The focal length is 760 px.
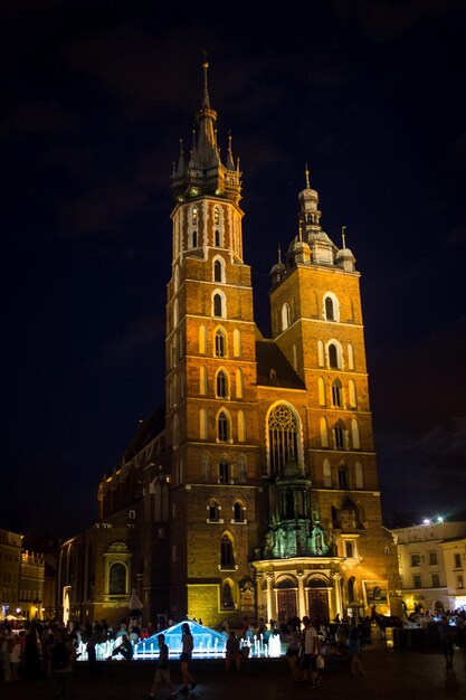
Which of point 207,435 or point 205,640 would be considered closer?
point 205,640

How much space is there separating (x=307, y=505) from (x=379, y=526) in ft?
23.5

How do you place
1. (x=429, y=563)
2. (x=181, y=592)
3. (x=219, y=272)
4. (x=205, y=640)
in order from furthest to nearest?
(x=429, y=563) → (x=219, y=272) → (x=181, y=592) → (x=205, y=640)

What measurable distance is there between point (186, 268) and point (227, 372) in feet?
28.0

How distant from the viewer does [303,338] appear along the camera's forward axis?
5812 cm

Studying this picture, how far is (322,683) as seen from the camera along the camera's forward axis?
21656 millimetres

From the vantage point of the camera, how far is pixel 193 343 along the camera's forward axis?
5438 centimetres

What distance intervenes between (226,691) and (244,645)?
6935 mm

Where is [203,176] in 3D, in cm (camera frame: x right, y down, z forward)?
(-241, -1439, 6278)

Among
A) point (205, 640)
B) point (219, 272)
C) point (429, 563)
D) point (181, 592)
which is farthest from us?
point (429, 563)

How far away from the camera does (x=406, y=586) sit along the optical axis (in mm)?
76438

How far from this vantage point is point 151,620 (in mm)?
52469

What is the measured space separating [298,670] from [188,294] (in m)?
36.5

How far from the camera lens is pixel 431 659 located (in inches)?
1078

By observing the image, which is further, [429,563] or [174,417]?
[429,563]

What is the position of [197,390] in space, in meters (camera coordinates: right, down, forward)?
(-2.51, 2.86, 53.22)

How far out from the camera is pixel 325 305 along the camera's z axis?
60.3 metres

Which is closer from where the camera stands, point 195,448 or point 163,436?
point 195,448

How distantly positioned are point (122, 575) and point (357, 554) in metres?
17.7

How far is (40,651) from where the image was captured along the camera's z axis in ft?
81.4

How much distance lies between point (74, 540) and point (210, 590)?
2425 cm

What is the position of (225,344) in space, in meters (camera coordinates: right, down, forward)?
(-0.57, -0.37, 55.47)

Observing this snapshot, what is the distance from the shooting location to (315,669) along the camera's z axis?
21.0 m
